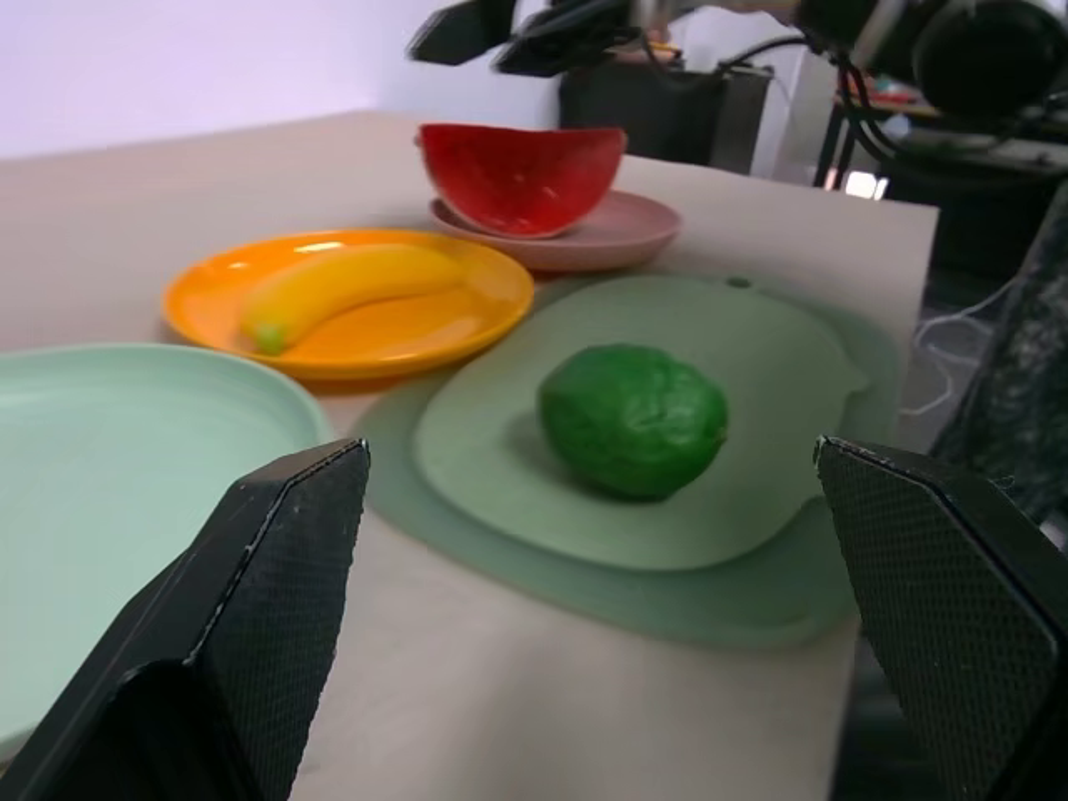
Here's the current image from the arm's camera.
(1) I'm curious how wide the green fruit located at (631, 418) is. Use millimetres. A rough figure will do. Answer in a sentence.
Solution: For the green fruit located at (631, 418), the width is 64 mm.
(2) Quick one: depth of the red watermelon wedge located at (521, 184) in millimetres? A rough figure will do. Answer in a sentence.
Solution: The red watermelon wedge located at (521, 184) sits 488 mm from the camera.
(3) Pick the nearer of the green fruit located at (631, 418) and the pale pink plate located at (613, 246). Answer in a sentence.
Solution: Of the green fruit located at (631, 418) and the pale pink plate located at (613, 246), the lower depth value goes to the green fruit.
